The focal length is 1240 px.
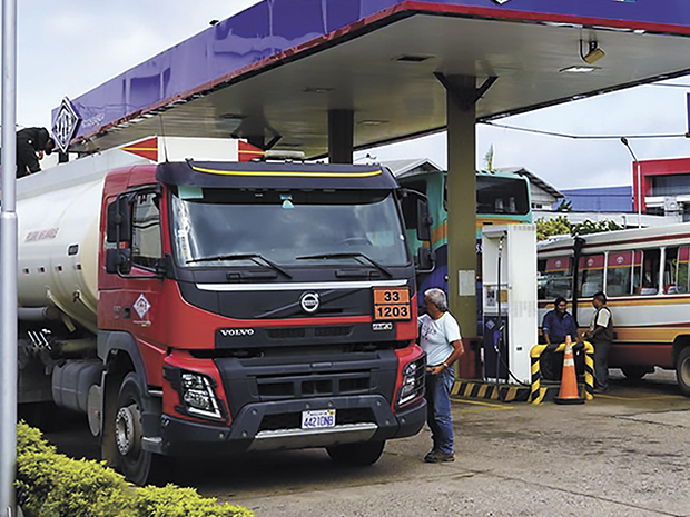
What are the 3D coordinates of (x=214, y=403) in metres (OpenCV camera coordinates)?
(-1.02, 1.14, 9.89)

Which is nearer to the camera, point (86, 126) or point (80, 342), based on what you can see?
point (80, 342)

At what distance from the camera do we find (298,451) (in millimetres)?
12861

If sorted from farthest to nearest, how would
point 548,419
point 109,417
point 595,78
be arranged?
point 595,78
point 548,419
point 109,417

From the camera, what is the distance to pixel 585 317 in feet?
65.8

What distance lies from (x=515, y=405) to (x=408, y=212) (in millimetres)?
6595

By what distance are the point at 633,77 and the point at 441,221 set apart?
434cm

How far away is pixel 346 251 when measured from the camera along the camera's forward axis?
1044cm

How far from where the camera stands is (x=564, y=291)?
21.1 meters

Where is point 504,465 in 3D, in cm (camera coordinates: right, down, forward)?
(149, 194, 1150)

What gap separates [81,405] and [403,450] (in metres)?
3.20

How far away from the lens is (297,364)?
10124 millimetres

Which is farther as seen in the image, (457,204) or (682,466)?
(457,204)

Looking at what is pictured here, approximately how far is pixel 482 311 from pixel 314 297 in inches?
364

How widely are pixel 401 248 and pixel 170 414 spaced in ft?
7.76

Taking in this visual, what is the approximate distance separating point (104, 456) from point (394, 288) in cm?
320

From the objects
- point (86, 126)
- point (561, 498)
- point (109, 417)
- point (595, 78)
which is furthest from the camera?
point (86, 126)

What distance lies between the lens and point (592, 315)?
779 inches

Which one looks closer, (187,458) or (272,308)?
(272,308)

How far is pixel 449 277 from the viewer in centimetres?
1883

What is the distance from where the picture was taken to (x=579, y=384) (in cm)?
1730

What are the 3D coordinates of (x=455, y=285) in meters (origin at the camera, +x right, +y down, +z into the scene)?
(1.68, 0.41, 18.71)

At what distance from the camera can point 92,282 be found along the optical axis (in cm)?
1213
